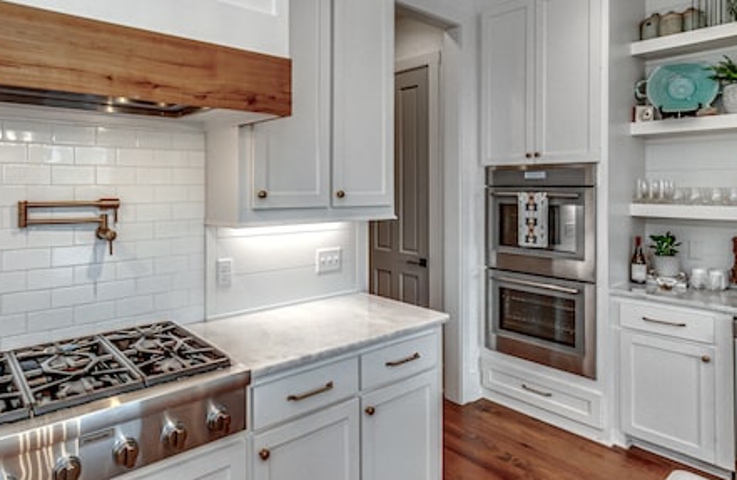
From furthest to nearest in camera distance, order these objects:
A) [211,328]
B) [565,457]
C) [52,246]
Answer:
[565,457] → [211,328] → [52,246]

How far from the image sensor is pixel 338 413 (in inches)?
72.4

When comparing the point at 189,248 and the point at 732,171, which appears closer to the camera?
the point at 189,248

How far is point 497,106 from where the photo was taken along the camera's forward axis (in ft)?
10.9

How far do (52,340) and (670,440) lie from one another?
3023 mm

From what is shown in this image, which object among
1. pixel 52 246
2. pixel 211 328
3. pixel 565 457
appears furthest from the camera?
pixel 565 457

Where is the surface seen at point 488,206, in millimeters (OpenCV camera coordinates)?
(805, -239, 3418)

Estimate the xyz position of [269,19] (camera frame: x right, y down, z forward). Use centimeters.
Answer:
(-33, -73, 154)

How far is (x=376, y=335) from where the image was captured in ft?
6.38

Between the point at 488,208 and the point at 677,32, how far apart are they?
1478mm

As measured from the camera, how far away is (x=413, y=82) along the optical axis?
11.9 feet

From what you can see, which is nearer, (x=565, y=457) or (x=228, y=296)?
(x=228, y=296)

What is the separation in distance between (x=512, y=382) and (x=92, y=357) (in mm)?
2730

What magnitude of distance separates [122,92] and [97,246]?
2.39ft

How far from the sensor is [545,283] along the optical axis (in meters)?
3.18

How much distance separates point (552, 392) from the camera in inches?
129

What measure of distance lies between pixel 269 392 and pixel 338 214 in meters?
0.80

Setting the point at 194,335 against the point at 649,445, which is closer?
the point at 194,335

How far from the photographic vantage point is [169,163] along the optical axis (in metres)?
1.88

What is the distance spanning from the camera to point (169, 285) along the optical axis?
1923 millimetres

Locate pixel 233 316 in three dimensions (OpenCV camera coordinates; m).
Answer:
(-0.59, 0.33, 2.10)

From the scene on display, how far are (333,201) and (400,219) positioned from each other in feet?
5.92

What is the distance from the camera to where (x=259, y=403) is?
1587 millimetres
